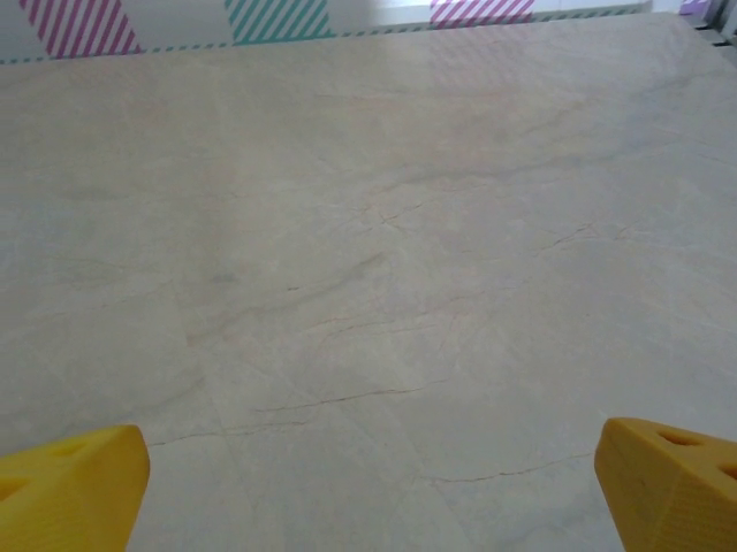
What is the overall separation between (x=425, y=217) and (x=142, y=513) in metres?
0.173

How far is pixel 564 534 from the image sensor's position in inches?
5.42

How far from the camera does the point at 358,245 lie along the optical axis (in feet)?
0.729

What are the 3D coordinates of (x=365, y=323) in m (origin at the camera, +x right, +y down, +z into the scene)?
(0.001, 0.020, 0.192)

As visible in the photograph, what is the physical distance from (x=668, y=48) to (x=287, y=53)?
0.947 ft

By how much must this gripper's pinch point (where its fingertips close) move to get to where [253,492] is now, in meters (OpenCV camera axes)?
(-0.038, 0.038, 0.059)

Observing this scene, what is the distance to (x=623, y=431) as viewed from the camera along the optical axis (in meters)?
0.084

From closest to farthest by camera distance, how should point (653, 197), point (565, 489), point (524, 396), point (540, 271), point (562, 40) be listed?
point (565, 489), point (524, 396), point (540, 271), point (653, 197), point (562, 40)

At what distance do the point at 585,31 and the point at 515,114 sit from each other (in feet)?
0.461

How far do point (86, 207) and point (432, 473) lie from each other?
23.5 cm

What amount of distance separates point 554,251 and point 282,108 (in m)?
0.205

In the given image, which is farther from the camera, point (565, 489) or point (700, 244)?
point (700, 244)

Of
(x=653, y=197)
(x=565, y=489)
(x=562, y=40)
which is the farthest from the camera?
(x=562, y=40)

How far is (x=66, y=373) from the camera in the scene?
187 millimetres

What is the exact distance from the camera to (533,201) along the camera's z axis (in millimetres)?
233

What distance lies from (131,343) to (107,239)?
2.94 inches

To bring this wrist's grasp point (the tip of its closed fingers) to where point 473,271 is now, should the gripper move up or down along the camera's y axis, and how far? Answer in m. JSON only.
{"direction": "up", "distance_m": 0.038}

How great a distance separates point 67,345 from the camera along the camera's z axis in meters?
0.196

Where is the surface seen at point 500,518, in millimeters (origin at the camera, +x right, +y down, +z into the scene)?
(43, 76, 142)

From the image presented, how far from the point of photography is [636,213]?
223 mm

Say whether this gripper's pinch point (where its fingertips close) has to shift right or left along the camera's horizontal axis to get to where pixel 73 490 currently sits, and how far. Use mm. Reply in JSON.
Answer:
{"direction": "left", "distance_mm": 48}

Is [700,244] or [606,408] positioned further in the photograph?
[700,244]

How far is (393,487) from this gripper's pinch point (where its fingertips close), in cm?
6.7

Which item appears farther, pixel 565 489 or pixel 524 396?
pixel 524 396

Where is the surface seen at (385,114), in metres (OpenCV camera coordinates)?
(0.015, -0.108, 0.297)

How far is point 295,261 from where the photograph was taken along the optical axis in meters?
0.218

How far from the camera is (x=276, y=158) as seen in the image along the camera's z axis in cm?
27.4
